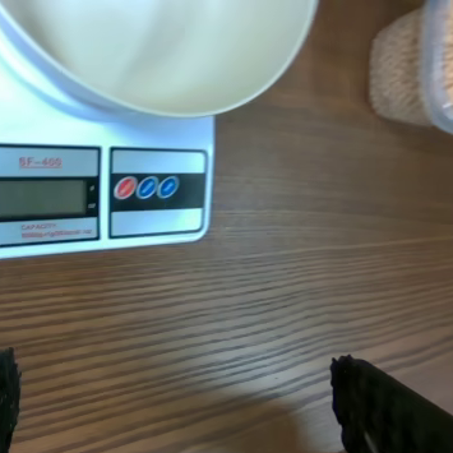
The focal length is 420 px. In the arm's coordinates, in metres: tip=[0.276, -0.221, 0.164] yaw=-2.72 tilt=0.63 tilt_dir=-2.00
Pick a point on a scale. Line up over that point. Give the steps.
Scale: pixel (87, 178)
Going straight down, the gripper lands at: (43, 269)
Gap right in the picture ~ 0.021 m
Gap up in the picture ~ 0.055 m
Picture right, in the arm's axes = (cos(yaw), sin(yaw)) = (cos(-2.72), sin(-2.72)) = (-0.912, -0.409)
Picture up, in the arm's axes = (-sin(yaw), cos(yaw)) = (0.409, -0.912)
Move = gap right * picture right + gap up * picture up = 0.021 * (-0.912, -0.409) + 0.055 * (0.409, -0.912) = (0.003, -0.059) m
Target = tip + move = (0.276, -0.221) + (0.003, -0.059) = (0.279, -0.280) m
Distance to move = sqrt(0.003**2 + (-0.059)**2) = 0.059 m
Lined up before moving (within 0.02 m)? 0.059 >= 0.02, so no
